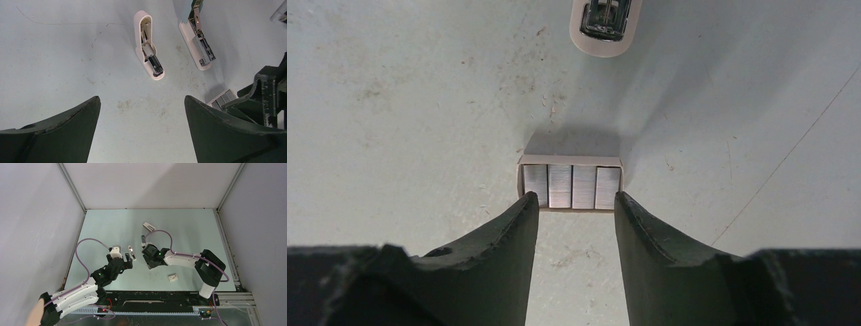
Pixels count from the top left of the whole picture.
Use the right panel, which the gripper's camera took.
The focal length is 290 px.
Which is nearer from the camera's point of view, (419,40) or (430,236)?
(419,40)

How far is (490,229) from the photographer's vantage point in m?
0.095

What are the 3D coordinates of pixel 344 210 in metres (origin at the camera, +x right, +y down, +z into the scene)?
(-0.146, 0.029, 0.181)

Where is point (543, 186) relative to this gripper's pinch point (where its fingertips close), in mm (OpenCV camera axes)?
(-17, -5, 9)

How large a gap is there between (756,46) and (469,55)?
141 millimetres

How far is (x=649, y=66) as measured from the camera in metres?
0.145

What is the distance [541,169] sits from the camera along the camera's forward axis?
15.6cm

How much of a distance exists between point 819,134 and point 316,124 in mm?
277

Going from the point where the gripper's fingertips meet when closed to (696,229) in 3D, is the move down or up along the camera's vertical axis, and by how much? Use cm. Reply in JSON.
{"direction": "down", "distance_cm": 2.4}

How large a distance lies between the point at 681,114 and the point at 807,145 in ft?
0.244

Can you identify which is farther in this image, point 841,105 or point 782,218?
point 782,218

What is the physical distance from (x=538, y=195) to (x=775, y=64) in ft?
0.454

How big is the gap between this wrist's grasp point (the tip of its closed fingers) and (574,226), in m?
0.040

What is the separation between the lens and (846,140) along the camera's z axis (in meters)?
0.159

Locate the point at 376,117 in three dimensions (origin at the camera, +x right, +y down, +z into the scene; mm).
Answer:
(-109, -25, 158)

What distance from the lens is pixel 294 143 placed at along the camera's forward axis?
0.164m

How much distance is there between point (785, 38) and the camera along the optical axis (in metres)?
0.139

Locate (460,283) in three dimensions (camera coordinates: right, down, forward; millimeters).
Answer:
(-22, 22, 54)

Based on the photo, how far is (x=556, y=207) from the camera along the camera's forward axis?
0.534 feet

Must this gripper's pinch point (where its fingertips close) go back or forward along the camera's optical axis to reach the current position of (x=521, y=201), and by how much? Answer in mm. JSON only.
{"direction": "back", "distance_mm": 22}

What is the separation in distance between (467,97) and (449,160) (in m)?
0.038

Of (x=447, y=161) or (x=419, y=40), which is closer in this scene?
(x=419, y=40)

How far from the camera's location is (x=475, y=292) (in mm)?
61

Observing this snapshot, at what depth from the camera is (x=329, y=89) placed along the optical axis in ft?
0.498

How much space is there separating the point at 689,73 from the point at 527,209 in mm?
104
